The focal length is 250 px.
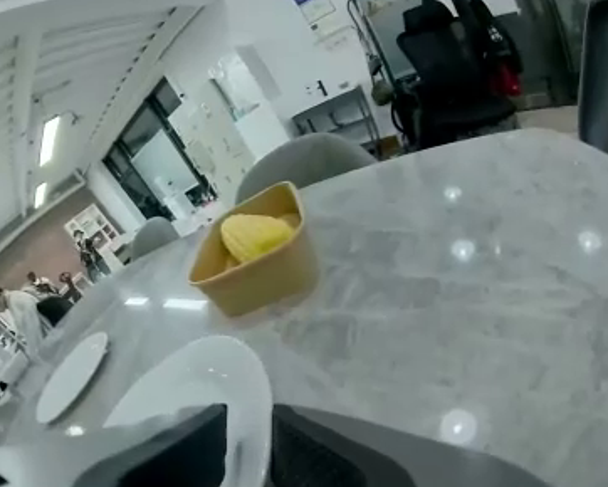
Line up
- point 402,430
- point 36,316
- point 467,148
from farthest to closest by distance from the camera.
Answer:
point 36,316, point 467,148, point 402,430

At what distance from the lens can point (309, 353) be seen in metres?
0.147

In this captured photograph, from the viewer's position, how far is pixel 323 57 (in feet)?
8.109

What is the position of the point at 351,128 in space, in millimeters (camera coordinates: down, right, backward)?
(-1247, 541, -2756)

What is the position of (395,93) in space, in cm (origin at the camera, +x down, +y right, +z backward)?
(-148.8, 93.9, -241.5)

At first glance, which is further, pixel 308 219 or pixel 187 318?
pixel 308 219

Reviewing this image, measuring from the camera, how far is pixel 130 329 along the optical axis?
0.276 meters

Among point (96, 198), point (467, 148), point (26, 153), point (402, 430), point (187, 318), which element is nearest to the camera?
point (402, 430)

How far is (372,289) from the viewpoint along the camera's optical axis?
0.172m

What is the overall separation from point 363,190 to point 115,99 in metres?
5.122

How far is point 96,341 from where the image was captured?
27.5 cm

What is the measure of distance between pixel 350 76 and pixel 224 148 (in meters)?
1.687

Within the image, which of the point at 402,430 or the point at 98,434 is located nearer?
the point at 402,430

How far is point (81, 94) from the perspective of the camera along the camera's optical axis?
2544mm

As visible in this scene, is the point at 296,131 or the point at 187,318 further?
the point at 296,131

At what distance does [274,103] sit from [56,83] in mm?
2600

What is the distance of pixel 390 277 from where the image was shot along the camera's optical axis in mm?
175

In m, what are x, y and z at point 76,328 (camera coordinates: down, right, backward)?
(0.178, -0.507, -0.404)

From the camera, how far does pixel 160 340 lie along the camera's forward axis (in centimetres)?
22.6

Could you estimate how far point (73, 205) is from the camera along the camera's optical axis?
3.851 metres

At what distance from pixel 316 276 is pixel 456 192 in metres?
0.149

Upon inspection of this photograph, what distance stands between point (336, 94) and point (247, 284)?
2.974 m

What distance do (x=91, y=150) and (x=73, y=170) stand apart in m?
0.579
